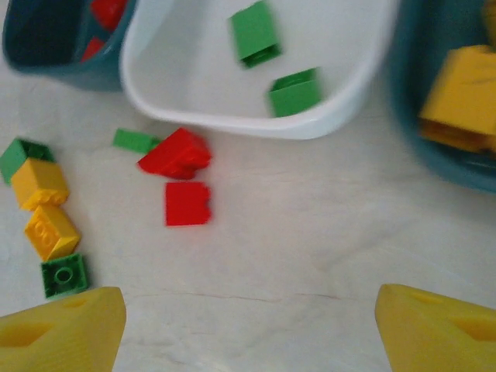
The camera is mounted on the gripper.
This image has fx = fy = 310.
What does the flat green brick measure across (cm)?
1.6
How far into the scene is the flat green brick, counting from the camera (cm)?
23.5
